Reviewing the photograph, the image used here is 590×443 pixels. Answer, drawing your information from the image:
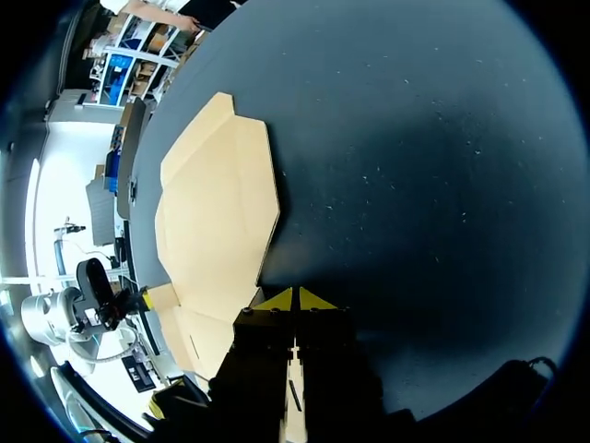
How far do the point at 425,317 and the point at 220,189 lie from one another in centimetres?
16.1

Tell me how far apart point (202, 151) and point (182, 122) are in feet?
0.36

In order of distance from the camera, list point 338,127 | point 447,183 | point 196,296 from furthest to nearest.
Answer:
point 196,296 → point 338,127 → point 447,183

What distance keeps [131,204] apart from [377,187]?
76.4cm

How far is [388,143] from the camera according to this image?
77mm

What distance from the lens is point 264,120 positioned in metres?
0.12

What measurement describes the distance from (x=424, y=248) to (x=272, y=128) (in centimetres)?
11.1

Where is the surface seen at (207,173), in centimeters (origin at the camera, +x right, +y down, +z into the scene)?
(-8.0, -4.4, 15.8)

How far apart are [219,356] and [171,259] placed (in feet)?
0.46

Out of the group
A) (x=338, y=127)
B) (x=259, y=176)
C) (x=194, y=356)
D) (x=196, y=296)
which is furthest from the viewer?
(x=194, y=356)

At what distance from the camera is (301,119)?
10.3 centimetres

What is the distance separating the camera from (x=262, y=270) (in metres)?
0.12

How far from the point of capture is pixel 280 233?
0.375ft

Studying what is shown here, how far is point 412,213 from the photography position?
7.3 cm

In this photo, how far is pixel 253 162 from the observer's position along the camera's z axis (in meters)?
0.12

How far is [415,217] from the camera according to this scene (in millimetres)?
73

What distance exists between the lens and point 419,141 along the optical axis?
0.07 m

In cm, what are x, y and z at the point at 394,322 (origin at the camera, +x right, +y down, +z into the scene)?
(4.7, 4.9, 7.7)

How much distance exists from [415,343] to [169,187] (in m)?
0.29

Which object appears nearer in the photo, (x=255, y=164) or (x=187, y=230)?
(x=255, y=164)

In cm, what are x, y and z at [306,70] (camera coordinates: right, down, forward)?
(0.6, -10.0, 10.0)

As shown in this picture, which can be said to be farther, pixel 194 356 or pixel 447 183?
pixel 194 356

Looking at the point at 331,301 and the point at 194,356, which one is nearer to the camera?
the point at 331,301
